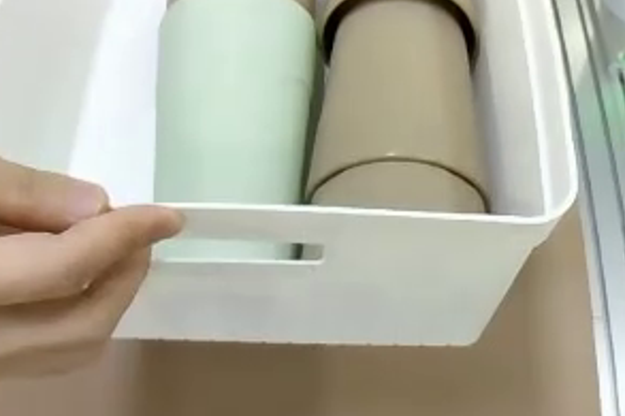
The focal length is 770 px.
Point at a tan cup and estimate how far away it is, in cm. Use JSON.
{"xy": [397, 94], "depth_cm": 32.0}
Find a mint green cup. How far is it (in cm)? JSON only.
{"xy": [235, 41], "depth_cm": 34.6}
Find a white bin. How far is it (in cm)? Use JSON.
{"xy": [41, 73], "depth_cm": 36.9}
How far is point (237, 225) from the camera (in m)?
0.258
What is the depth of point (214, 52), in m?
0.344
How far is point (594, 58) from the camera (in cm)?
81.4
